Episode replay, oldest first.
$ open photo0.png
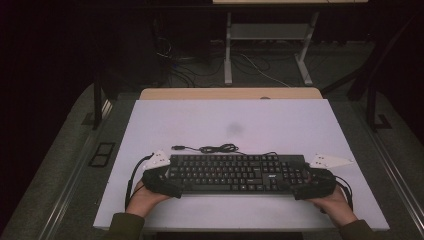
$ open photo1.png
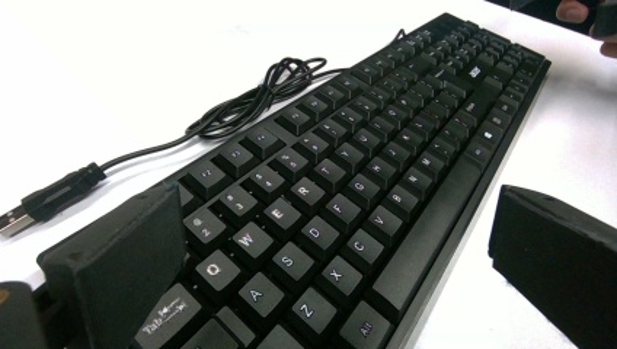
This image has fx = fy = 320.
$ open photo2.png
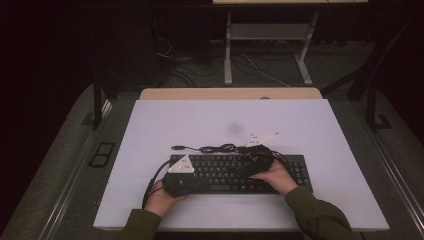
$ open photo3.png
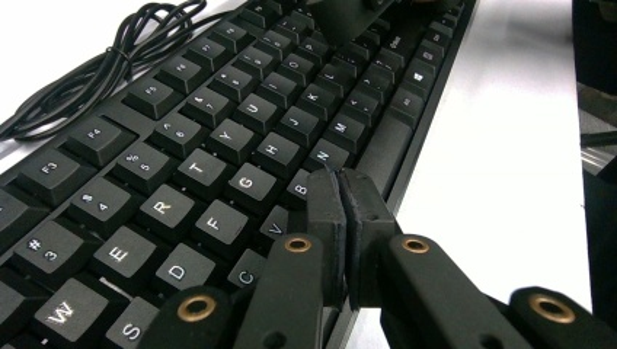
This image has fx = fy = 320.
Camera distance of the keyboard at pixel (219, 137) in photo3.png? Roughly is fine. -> The z-distance from the camera to the keyboard at pixel (219, 137) in photo3.png is 13 cm.
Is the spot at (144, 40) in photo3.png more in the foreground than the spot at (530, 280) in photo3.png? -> No
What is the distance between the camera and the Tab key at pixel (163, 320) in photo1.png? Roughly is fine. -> Seen from the camera, the Tab key at pixel (163, 320) in photo1.png lies at a depth of 11 cm.
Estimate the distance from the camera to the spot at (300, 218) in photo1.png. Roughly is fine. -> The distance between the camera and the spot at (300, 218) in photo1.png comes out to 15 cm.
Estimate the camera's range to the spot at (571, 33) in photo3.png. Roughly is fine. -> Measured from the camera, the spot at (571, 33) in photo3.png is 27 cm away.
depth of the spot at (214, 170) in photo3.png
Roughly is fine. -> The estimated depth of the spot at (214, 170) in photo3.png from the camera is 12 cm.
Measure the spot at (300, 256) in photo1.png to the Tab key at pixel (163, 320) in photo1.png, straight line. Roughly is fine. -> In the real scene, the spot at (300, 256) in photo1.png and the Tab key at pixel (163, 320) in photo1.png are separated by 6 cm, point to point.
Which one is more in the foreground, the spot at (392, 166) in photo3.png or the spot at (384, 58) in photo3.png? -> Of the spot at (392, 166) in photo3.png and the spot at (384, 58) in photo3.png, nearest the camera position is the spot at (392, 166) in photo3.png.
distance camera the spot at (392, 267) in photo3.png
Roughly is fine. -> The spot at (392, 267) in photo3.png appears at a camera distance of 6 cm.
